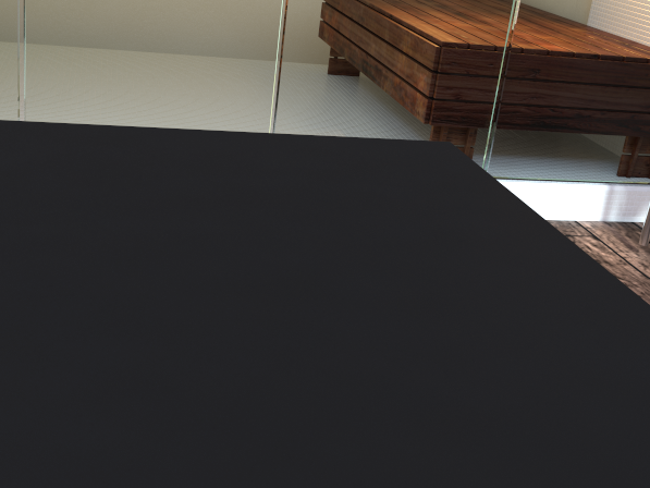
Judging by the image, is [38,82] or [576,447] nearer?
[576,447]

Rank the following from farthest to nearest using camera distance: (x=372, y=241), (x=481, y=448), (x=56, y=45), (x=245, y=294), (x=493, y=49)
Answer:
(x=493, y=49), (x=56, y=45), (x=372, y=241), (x=245, y=294), (x=481, y=448)

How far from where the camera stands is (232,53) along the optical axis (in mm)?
2715

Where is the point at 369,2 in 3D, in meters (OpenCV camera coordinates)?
(0.13, -0.69, 2.73)

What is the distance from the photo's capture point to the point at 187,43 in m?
2.68

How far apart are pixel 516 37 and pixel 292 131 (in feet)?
2.40

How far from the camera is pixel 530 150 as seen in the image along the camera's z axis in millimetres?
3025

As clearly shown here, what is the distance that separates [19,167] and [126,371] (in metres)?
0.24

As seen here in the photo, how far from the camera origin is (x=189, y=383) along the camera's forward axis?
1.09ft

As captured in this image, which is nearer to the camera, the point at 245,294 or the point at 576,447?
the point at 576,447

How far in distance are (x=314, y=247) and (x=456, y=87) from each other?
2.50m

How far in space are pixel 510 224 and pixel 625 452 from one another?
0.23m

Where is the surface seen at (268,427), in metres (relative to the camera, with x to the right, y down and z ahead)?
(-0.02, 0.06, 0.31)

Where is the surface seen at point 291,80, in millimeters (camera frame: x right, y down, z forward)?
(-96, -471, 2777)

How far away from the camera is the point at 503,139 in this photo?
9.81 ft

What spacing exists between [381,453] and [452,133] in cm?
270

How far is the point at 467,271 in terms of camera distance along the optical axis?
1.49 ft

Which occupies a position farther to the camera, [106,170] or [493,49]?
[493,49]

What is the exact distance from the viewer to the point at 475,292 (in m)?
0.43

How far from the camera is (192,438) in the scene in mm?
303

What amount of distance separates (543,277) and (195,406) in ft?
0.67

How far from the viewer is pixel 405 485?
29cm

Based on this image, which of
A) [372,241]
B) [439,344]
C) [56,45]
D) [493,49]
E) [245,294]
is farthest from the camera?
[493,49]
